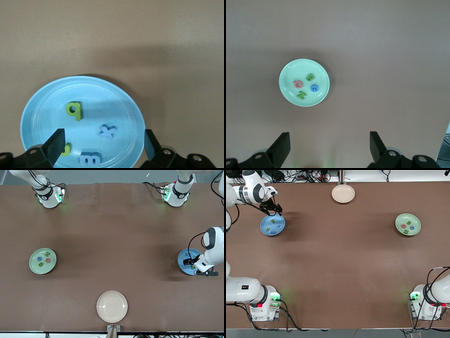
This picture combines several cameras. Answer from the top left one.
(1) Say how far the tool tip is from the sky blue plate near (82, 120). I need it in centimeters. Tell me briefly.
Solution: Something like 8.2 cm.
